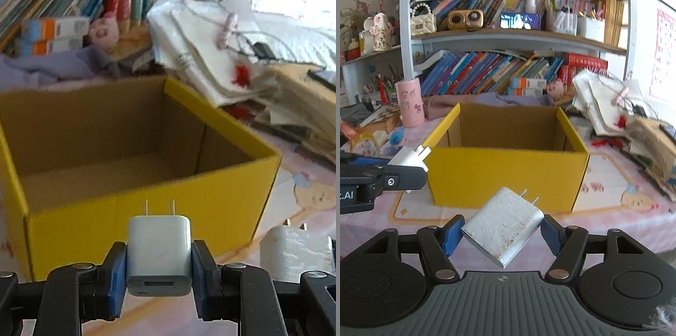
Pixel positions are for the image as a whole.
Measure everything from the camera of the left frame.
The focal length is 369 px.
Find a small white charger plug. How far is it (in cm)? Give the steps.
Location: (159, 254)
Edge pixels: (159, 215), (159, 296)
Apparent size = 296 − 215 = 81 px
True size ≈ 3.1 cm
Distance = focal length × true size / apparent size = 369 × 3.1 / 81 = 14.1 cm
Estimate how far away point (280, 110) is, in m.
0.649
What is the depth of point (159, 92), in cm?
48.4
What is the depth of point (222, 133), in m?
0.397
